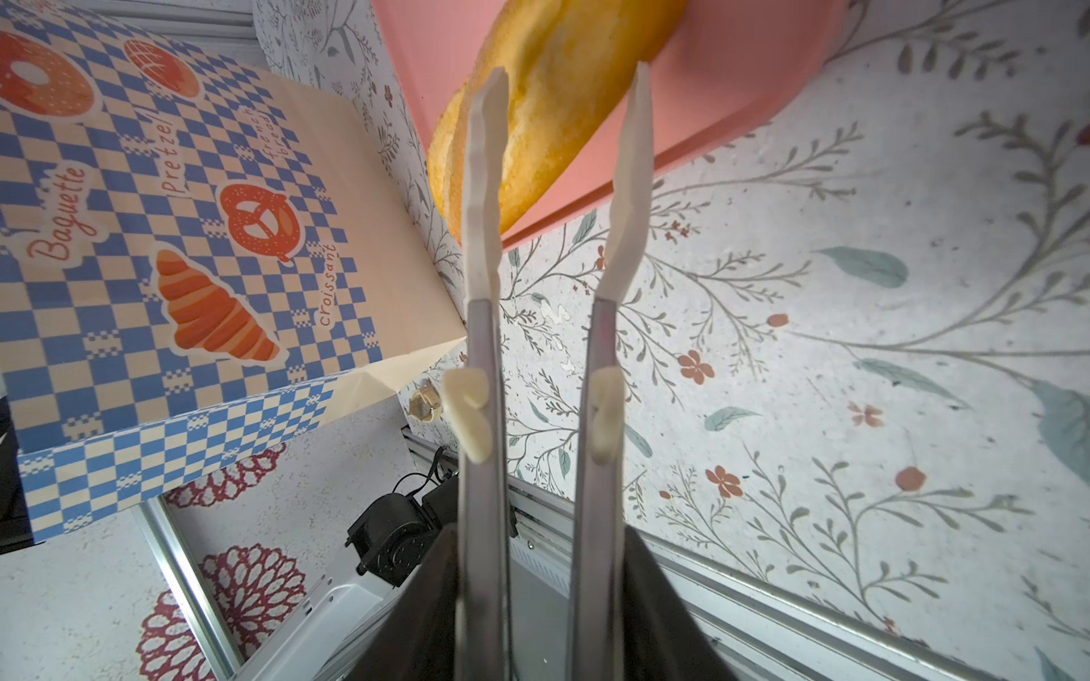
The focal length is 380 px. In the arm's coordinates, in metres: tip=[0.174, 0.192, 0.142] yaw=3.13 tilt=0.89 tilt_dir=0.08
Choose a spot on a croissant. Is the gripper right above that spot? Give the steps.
Croissant: pixel (217, 324)
Spot straight below the gripper: (770, 351)
Offset right in the picture ≈ -0.233 m
Offset up in the picture ≈ -0.023 m (measured in the arm's xy plane; from this camera angle, the point appears above the landing spot)
Picture right, in the arm's axes = (cos(yaw), sin(yaw)) = (cos(3.13), sin(3.13)) = (-1.000, 0.012)
Picture up, in the arm's axes = (-sin(yaw), cos(yaw)) = (-0.012, -1.000)
Move = offset right · picture right + offset up · picture up = -0.233 · (-1.000, 0.012) + (-0.023) · (-0.012, -1.000) = (0.233, 0.020) m
New position = tip + move = (0.174, 0.192) + (0.233, 0.020) = (0.407, 0.212) m
Length of the move = √(0.233² + 0.020²) = 0.234 m
Lined up (within 0.02 m)? 0.234 ≥ 0.02, so no
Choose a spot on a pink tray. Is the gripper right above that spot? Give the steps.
Pink tray: pixel (743, 53)
Spot straight below the gripper: (770, 351)
Offset right in the picture ≈ -0.037 m
Offset up in the picture ≈ 0.102 m
Picture right, in the arm's axes = (cos(yaw), sin(yaw)) = (cos(3.13), sin(3.13)) = (-1.000, 0.012)
Picture up, in the arm's axes = (-sin(yaw), cos(yaw)) = (-0.012, -1.000)
Move = offset right · picture right + offset up · picture up = -0.037 · (-1.000, 0.012) + 0.102 · (-0.012, -1.000) = (0.036, -0.102) m
New position = tip + move = (0.174, 0.192) + (0.036, -0.102) = (0.210, 0.090) m
Length of the move = √(0.036² + (-0.102)²) = 0.108 m
Lined up (within 0.02 m)? 0.108 ≥ 0.02, so no
